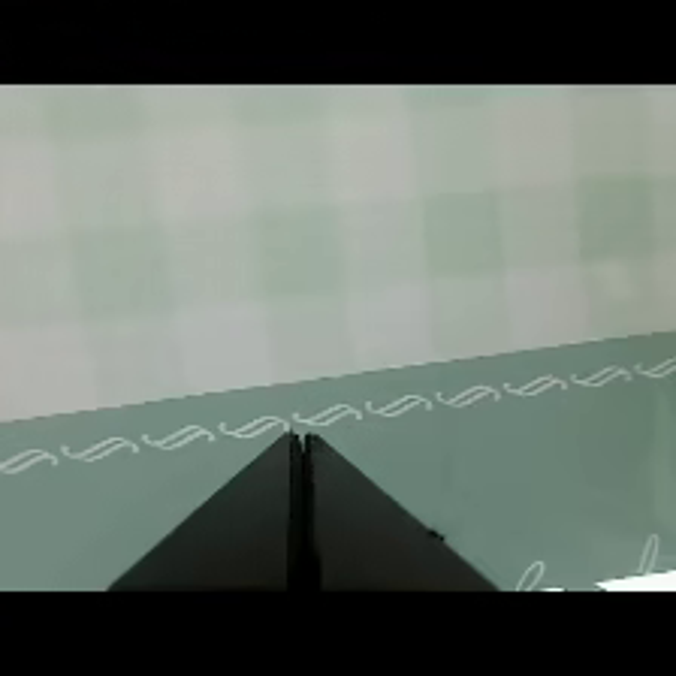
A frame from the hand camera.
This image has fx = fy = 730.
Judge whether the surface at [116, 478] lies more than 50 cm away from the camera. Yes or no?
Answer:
No
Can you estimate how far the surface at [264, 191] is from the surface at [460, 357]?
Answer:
12.0 cm
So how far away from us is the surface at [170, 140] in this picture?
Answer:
30.7 cm
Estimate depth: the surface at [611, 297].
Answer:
35.2 cm
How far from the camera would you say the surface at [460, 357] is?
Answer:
34.4 cm
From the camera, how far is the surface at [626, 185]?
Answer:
34.6 cm
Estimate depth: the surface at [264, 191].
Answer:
31.7 cm
